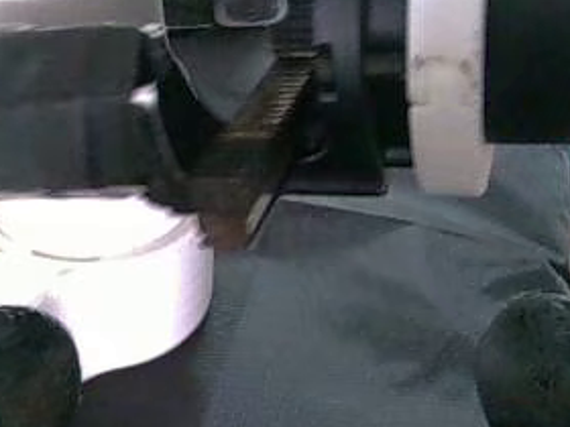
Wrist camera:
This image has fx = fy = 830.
A string stretched from the surface at (x=157, y=196) to the surface at (x=499, y=116) would measure five centimetres.
A string stretched from the surface at (x=17, y=68) to the surface at (x=397, y=74) would measure five centimetres.
A string stretched from the surface at (x=400, y=108) to the surface at (x=375, y=230) would measure twelve centimetres.
Seen from the camera, the surface at (x=363, y=423) lies at a depth of eighteen centimetres.
The distance from the camera to the surface at (x=499, y=116) is twelve centimetres.
As for the surface at (x=17, y=68) and the surface at (x=400, y=108), the farther away is the surface at (x=400, y=108).
